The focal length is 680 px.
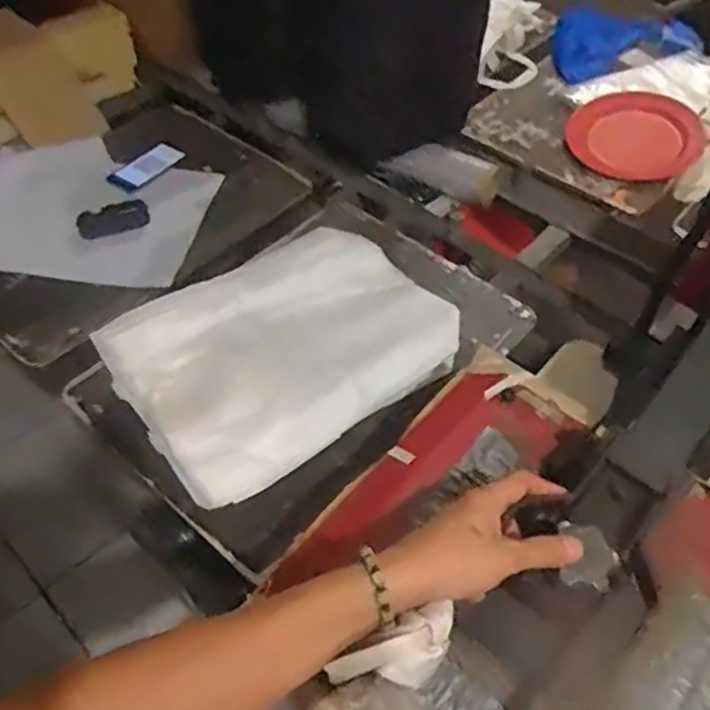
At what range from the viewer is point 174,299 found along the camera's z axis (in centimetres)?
92.4

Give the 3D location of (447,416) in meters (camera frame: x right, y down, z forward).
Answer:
(0.093, 0.062, 0.680)

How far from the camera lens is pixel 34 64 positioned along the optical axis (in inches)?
46.12

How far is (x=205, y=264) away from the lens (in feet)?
3.421

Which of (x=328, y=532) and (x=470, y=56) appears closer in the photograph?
(x=328, y=532)

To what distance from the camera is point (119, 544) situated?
4.799ft

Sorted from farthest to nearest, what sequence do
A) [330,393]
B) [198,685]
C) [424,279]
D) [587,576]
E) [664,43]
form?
[664,43] → [424,279] → [330,393] → [587,576] → [198,685]

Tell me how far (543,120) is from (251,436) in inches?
33.73

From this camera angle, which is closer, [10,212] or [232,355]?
[232,355]

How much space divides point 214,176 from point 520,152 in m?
0.534

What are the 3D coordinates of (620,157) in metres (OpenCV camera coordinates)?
(0.459, -0.342, 1.175)

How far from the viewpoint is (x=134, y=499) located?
1490mm

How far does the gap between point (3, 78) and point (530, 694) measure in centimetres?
121.7

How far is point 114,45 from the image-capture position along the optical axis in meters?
1.230

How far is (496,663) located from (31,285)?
89.0cm

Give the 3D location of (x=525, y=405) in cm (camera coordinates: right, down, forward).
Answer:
(16.8, 4.9, 66.9)

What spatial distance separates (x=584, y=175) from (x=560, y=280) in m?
0.207

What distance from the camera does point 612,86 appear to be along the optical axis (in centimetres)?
127.9

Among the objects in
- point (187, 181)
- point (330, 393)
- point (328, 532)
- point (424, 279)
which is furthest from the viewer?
point (187, 181)

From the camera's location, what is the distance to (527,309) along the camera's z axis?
974mm

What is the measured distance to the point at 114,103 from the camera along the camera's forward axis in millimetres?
1323

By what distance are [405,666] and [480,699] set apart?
12.0 centimetres

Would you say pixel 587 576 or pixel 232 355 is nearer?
pixel 587 576
